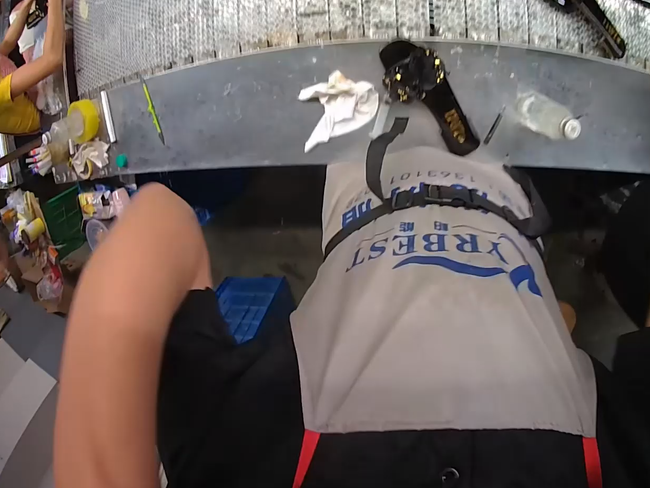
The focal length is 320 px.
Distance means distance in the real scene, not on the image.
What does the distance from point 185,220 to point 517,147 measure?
59.6 centimetres

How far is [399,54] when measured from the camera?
1.553 feet

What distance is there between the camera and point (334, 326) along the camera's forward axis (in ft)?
0.772

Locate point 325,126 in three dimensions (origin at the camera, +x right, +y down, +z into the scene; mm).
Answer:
(-1, -224, 591)

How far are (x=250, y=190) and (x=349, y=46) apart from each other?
1087 mm

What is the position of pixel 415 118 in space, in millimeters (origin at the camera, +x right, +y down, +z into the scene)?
(174, -242, 578)

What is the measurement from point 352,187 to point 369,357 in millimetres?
271

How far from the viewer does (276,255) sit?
1788 mm

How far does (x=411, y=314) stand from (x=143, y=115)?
31.35 inches

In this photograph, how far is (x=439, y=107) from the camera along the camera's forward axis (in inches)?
19.95

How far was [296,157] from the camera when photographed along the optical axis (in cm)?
65.3

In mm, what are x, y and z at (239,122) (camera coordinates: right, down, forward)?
(-188, -251, 637)

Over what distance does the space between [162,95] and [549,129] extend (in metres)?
0.804

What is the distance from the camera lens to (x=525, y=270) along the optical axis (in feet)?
0.774

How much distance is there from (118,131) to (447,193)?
0.863 metres

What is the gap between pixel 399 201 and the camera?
324 millimetres

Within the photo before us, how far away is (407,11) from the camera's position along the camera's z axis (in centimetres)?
47.3

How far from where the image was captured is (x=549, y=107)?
0.388 meters
